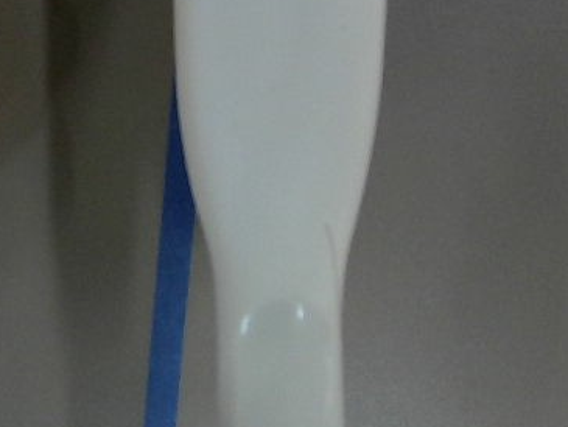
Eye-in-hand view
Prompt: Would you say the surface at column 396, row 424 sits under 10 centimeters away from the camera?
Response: no

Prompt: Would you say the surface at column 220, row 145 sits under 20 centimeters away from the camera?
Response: yes

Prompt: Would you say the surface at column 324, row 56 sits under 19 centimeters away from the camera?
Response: yes

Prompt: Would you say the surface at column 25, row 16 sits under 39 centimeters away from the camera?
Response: yes

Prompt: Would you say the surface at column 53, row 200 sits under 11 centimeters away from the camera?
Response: no

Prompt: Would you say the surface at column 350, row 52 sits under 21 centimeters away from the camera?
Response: yes

